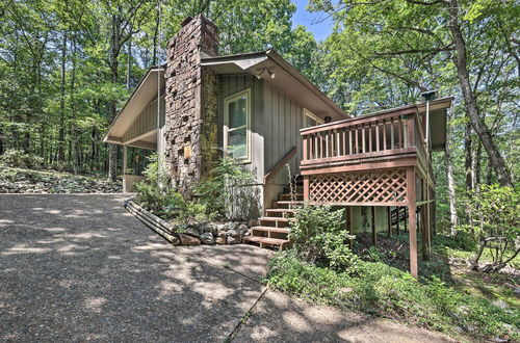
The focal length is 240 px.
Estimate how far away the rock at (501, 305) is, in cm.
325.6
